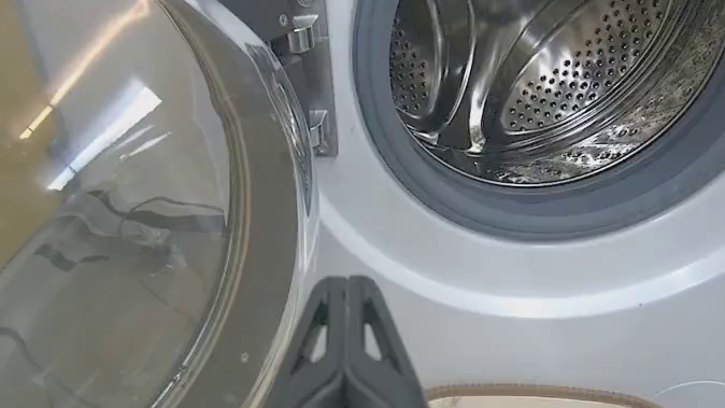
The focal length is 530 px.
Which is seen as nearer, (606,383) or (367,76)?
(367,76)

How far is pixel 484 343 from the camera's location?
0.545m

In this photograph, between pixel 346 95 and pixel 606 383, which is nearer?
pixel 346 95

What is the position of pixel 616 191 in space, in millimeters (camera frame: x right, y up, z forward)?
(231, 11, 485)

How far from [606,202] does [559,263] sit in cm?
7.1

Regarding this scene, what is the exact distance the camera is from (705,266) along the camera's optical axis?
0.484m

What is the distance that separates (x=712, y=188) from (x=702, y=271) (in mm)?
81

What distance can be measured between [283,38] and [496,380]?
41.7 cm

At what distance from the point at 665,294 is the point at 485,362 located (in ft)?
0.617

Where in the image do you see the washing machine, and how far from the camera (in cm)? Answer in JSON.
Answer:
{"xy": [641, 296], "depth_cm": 50.2}

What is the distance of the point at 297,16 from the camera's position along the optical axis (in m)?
0.411

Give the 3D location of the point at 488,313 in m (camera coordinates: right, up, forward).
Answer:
(0.127, -0.112, 0.525)

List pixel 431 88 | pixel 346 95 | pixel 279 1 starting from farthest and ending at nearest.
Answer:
1. pixel 431 88
2. pixel 346 95
3. pixel 279 1

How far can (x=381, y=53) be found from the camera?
424 millimetres

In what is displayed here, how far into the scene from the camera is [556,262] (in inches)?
19.99

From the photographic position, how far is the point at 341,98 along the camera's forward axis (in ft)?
1.472

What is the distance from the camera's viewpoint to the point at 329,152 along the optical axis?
466 mm

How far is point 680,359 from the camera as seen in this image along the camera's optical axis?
531 mm
